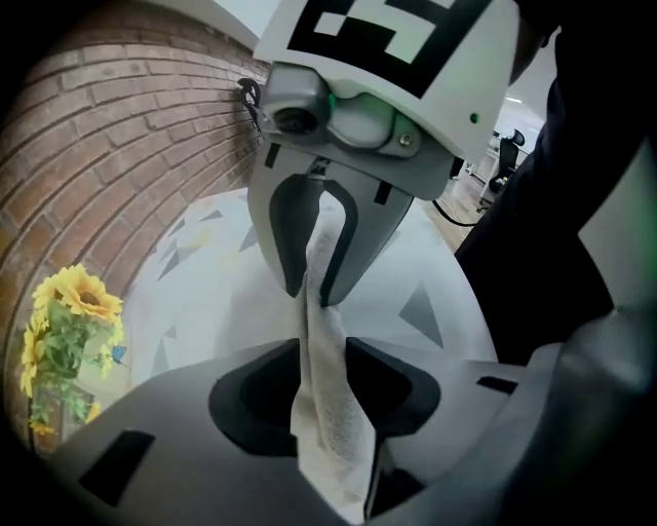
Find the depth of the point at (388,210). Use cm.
9.4
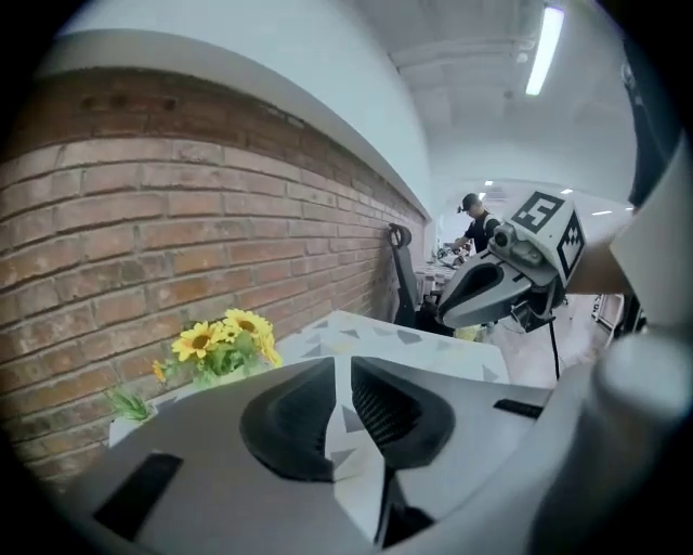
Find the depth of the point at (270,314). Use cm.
43.3
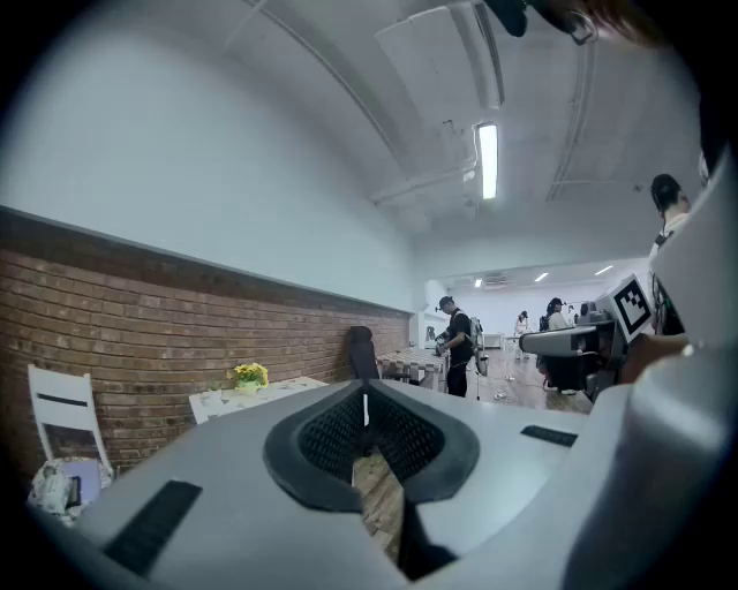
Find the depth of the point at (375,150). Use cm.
166.7
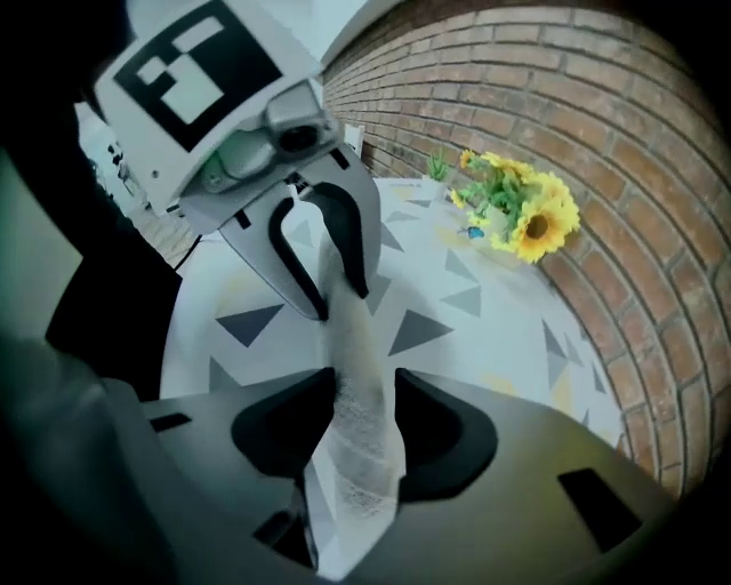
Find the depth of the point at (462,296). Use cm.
20.9
